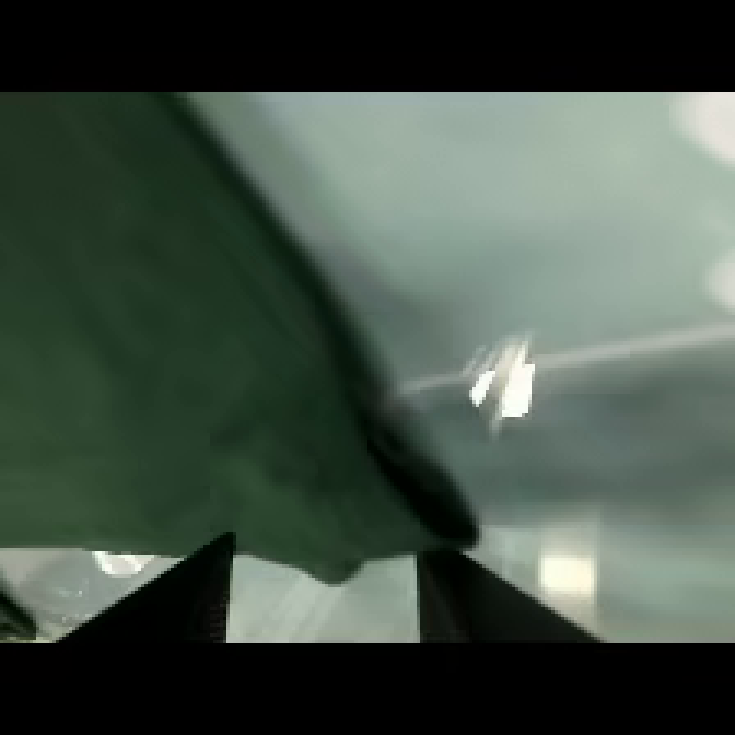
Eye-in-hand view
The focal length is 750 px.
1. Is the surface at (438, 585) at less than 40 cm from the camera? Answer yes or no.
Yes
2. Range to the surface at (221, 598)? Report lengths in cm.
About 17.5 cm
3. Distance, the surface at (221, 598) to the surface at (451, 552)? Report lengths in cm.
About 5.5 cm
